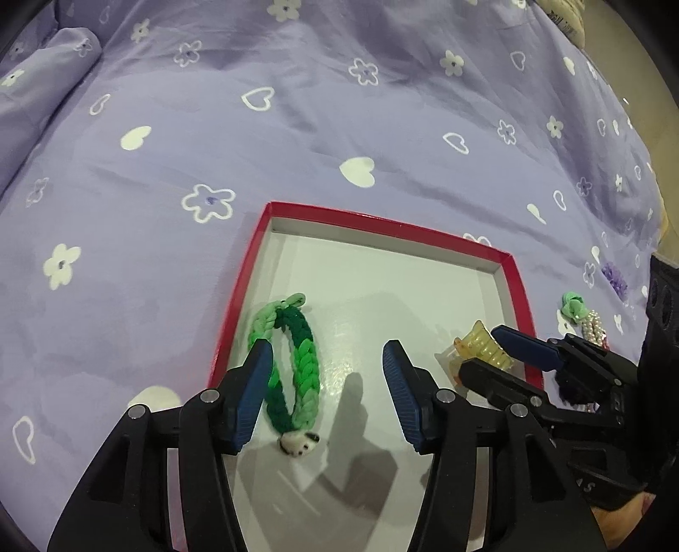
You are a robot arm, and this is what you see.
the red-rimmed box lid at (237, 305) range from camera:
14cm
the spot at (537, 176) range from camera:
30cm
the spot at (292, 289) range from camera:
17cm
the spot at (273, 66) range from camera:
23cm
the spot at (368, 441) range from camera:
13cm
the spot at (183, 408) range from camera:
7cm
